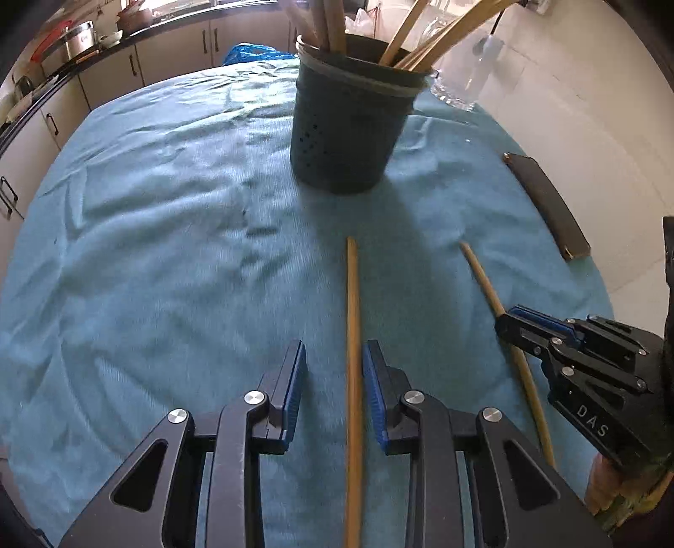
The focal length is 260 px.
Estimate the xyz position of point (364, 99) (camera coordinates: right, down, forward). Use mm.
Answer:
(15, -93, 109)

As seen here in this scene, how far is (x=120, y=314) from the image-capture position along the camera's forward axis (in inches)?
4.62

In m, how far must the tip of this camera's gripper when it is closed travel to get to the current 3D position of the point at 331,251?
0.059

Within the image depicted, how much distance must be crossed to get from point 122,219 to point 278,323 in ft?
0.490

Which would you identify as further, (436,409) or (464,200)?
(464,200)

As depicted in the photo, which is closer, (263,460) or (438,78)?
(263,460)

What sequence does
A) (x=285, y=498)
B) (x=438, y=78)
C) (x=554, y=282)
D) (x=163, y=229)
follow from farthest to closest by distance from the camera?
1. (x=438, y=78)
2. (x=554, y=282)
3. (x=163, y=229)
4. (x=285, y=498)

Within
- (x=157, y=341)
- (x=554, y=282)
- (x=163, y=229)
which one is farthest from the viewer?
(x=554, y=282)

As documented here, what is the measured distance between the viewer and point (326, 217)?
0.168 metres

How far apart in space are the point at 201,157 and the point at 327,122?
121 millimetres

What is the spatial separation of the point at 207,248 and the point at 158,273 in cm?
3.6

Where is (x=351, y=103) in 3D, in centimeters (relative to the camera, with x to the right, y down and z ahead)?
(0.8, -9.3, 11.2)

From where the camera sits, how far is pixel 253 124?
0.207m

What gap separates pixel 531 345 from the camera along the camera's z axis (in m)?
0.117

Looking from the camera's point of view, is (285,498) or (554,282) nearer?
(285,498)

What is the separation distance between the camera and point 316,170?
0.164m

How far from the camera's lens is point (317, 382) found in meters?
0.123

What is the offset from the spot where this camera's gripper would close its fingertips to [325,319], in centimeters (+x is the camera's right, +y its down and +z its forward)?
(-0.5, -1.4, 0.8)

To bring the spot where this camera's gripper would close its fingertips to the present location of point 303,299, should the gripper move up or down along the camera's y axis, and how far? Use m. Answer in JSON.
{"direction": "up", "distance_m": 0.025}

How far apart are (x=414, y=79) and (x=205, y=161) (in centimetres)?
16.8

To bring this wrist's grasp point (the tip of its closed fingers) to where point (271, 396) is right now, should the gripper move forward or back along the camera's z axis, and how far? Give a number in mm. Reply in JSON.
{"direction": "back", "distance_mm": 49}

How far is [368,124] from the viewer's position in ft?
0.414

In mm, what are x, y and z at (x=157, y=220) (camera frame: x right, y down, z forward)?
(-126, -43, 148)

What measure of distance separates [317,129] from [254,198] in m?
0.065

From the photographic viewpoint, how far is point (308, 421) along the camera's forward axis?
0.374ft

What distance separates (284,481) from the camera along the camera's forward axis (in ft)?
0.322

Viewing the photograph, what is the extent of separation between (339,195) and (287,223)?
1.76 inches
